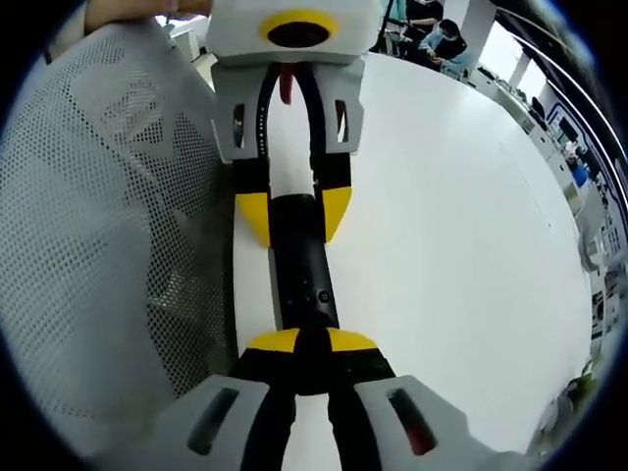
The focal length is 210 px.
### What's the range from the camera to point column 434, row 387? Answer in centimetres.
about 12.2cm

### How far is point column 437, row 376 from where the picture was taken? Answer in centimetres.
about 12.7cm

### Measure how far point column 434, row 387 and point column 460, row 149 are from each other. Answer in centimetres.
about 34.3cm

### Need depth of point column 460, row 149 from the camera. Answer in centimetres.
about 26.1cm

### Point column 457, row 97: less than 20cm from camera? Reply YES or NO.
NO

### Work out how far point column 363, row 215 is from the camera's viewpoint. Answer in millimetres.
about 188mm

